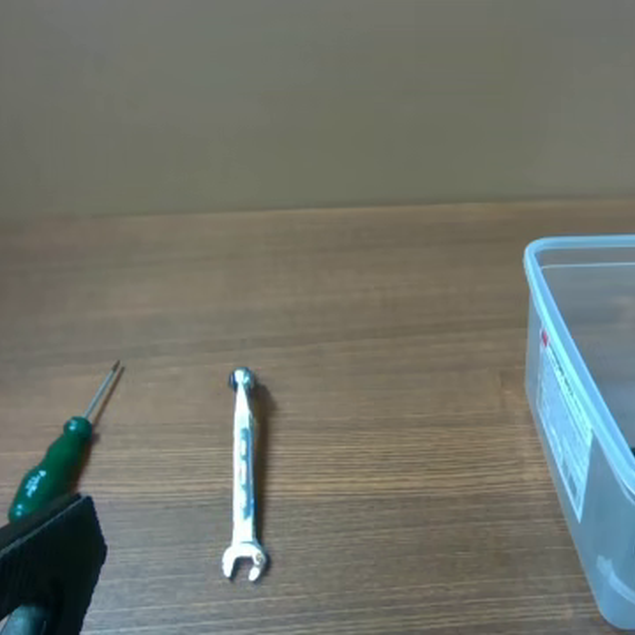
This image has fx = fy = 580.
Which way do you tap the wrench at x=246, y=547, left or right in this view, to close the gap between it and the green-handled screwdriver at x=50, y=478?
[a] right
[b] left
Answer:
[b]
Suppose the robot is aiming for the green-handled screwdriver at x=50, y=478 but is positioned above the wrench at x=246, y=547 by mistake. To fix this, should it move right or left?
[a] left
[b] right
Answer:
[a]
